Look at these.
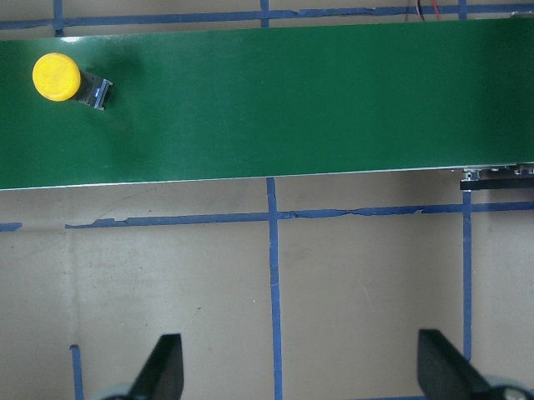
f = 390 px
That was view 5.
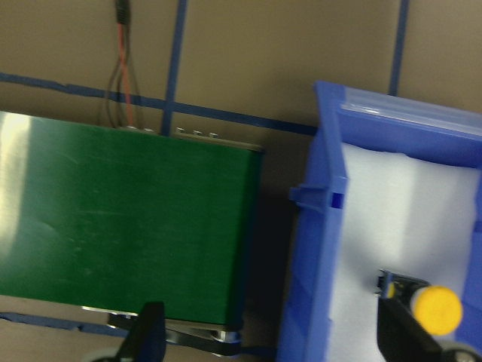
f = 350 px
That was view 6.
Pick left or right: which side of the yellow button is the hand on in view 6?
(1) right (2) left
(2) left
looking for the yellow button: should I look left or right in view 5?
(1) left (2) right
(1) left
